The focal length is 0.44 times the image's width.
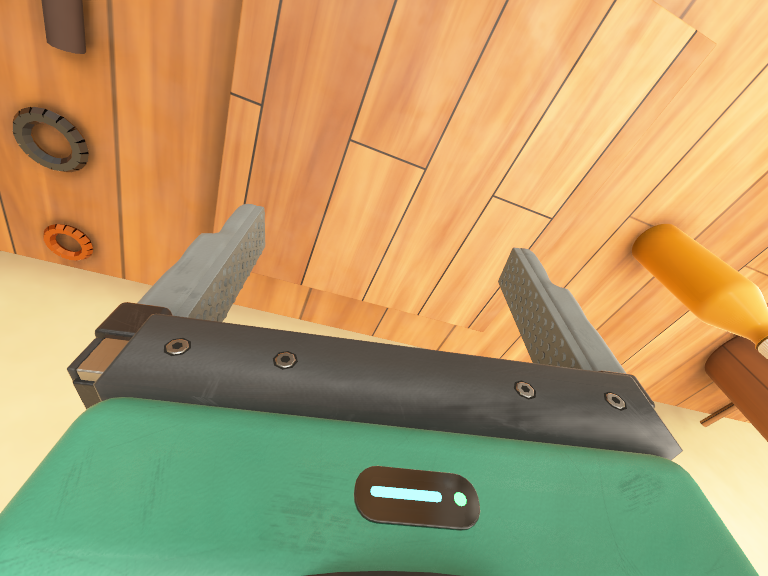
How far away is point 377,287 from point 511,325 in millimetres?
281

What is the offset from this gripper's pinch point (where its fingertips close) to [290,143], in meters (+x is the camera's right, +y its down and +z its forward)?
(-0.100, -0.132, 0.211)

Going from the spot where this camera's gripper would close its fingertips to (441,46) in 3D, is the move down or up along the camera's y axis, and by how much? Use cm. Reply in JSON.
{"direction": "up", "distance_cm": 20.3}

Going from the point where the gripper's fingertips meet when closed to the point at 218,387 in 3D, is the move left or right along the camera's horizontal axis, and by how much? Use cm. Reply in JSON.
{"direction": "left", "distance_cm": 3.2}

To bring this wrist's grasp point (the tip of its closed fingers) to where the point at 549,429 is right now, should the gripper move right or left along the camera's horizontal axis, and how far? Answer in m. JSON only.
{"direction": "right", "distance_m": 0.030}

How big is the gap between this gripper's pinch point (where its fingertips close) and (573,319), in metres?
0.081

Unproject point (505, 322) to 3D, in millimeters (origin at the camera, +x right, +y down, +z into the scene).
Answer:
(216, 61, 635)

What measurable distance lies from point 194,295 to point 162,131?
39.9 centimetres

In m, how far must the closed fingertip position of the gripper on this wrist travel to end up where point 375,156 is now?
0.258

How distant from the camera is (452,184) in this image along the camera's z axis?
0.416 metres

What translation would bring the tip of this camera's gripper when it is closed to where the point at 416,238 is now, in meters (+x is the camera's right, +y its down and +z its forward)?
(0.040, -0.044, 0.296)

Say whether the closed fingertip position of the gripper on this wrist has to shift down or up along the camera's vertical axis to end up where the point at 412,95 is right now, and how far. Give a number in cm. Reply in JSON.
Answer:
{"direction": "up", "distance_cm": 17.1}

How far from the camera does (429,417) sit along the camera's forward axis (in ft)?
0.218

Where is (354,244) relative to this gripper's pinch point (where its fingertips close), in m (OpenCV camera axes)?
(-0.040, -0.037, 0.295)

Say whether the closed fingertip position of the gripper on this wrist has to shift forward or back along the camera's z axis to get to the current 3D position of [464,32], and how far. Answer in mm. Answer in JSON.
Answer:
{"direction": "forward", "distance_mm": 160}

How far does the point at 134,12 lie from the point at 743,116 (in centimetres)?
67.6

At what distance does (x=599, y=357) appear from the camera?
108 millimetres

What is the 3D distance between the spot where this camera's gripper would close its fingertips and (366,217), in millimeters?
281

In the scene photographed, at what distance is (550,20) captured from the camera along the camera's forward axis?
1.056ft

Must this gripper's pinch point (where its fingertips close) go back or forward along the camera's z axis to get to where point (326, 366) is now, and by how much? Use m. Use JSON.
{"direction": "back", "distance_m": 0.092}
